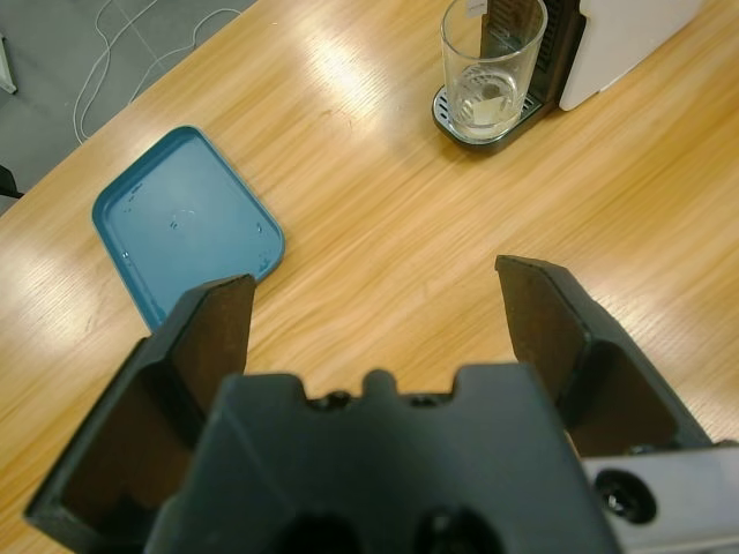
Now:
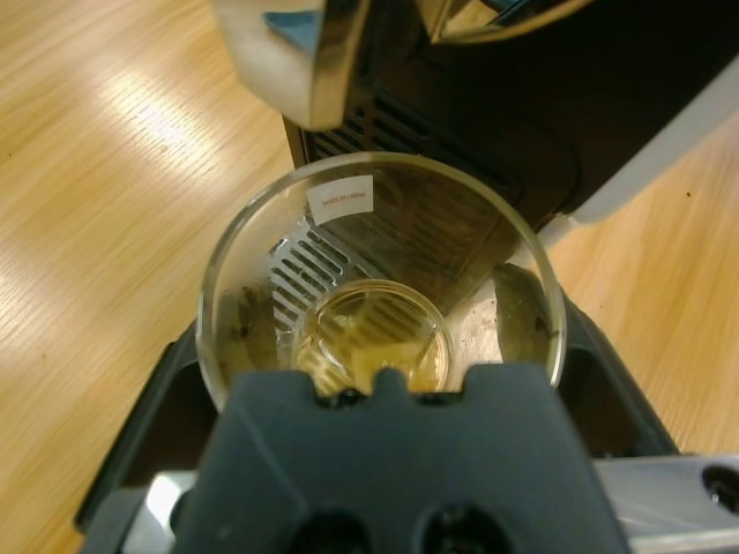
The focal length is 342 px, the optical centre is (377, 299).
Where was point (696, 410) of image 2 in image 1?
[698, 185]
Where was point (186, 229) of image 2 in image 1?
[415, 71]
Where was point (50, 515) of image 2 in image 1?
[348, 178]
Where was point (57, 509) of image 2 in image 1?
[351, 176]
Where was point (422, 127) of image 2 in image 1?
out of view
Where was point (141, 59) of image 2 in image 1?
out of view
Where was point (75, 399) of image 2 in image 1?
[362, 138]
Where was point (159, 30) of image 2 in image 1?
out of view
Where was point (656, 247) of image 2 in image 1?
[707, 95]
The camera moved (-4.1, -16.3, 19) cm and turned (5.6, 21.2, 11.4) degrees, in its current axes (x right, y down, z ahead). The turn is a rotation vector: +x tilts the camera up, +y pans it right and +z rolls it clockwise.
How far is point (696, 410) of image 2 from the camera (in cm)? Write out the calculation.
Match in image 1: (698, 185)
Lens distortion: small
With the camera's turn undone = (698, 185) rotated by (-5.6, -21.2, -11.4) degrees = (493, 204)
Shift in y = 204 − 410 = -206 px
Pixels from centre = 204 − 299 = -95 px
Depth = (focal length × move down − pixels from centre × move ahead) / shift = (342 × (-16.3) − (-95) × 19) / (-206) = (-5574.6 − (-1805)) / (-206) = -3769.6 / (-206) = 18.3 cm
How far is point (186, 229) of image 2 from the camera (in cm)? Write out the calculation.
Match in image 1: (415, 71)
Lens distortion: small
With the camera's turn undone = (415, 71) rotated by (-5.6, -21.2, -11.4) degrees = (245, 116)
Shift in y = 116 − 229 = -113 px
Pixels from centre = 116 − 299 = -183 px
Depth = (focal length × move down − pixels from centre × move ahead) / shift = (342 × (-16.3) − (-183) × 19) / (-113) = (-5574.6 − (-3477)) / (-113) = -2097.6 / (-113) = 18.6 cm
